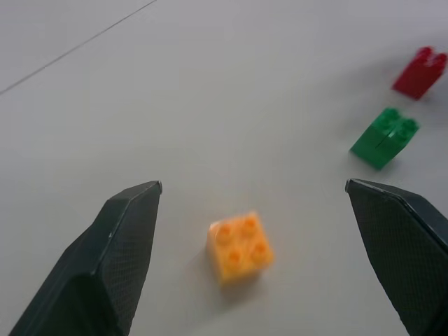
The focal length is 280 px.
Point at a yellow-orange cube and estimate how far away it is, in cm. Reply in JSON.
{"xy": [240, 251], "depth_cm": 15.3}
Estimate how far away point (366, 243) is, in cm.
8.8
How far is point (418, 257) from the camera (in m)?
0.065
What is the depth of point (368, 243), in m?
0.087
